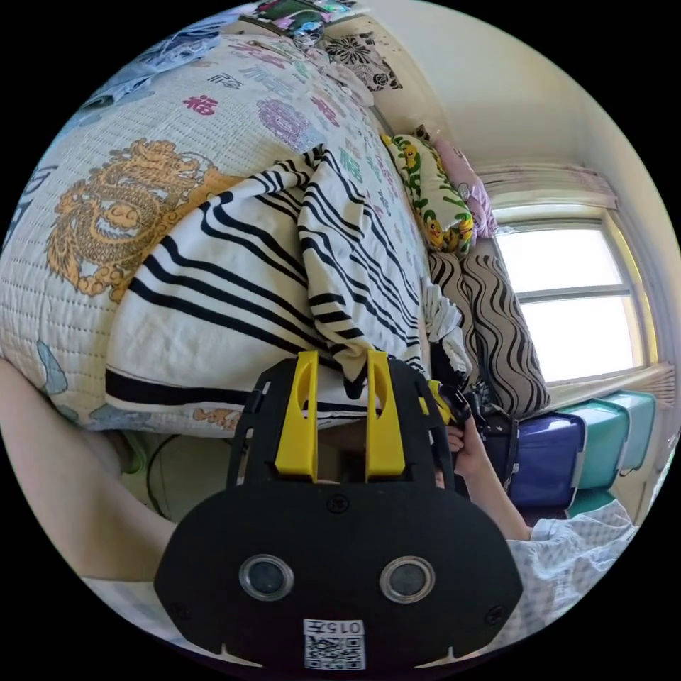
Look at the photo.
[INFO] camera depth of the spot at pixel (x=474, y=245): 1380 mm
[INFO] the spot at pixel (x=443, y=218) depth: 1096 mm
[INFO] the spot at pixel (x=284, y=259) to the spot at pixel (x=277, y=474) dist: 208 mm
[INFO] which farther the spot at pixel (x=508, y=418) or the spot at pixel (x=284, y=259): The spot at pixel (x=508, y=418)
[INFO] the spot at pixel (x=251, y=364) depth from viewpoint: 163 mm
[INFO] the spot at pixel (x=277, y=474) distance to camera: 61 mm
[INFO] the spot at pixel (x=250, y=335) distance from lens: 159 mm
